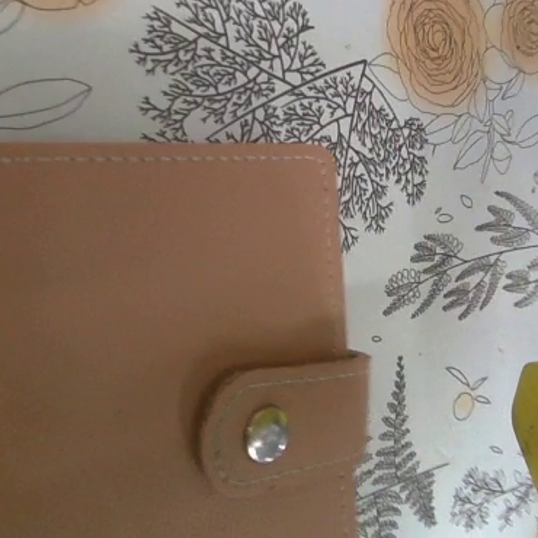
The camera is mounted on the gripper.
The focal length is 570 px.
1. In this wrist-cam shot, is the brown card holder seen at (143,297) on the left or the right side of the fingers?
Left
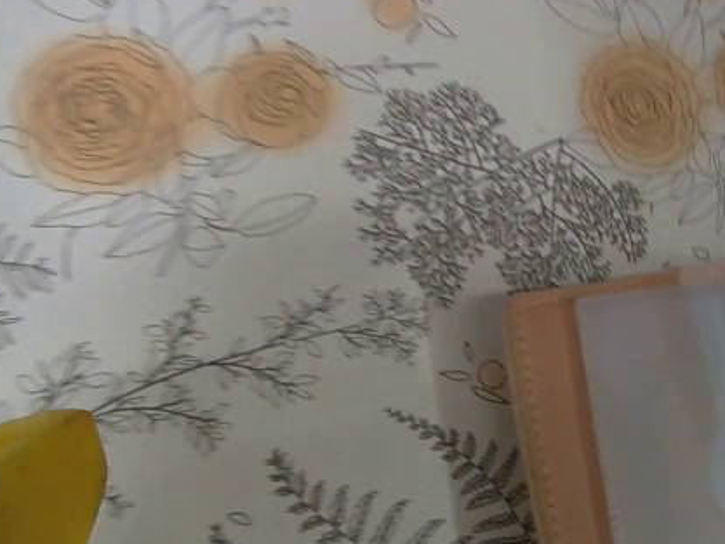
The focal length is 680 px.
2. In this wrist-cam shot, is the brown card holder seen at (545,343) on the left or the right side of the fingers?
Right
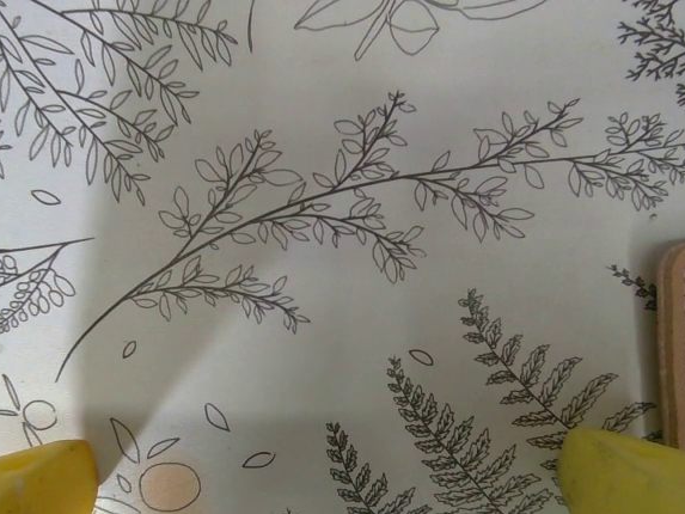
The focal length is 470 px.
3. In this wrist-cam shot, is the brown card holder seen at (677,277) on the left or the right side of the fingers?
Right
